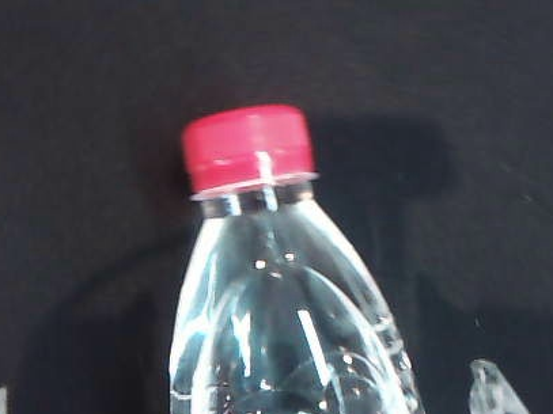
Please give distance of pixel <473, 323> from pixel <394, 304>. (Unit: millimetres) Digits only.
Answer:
25
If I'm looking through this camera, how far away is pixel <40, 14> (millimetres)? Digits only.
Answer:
190
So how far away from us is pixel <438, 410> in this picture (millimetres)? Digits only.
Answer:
193
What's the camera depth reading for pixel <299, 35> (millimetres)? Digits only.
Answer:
191
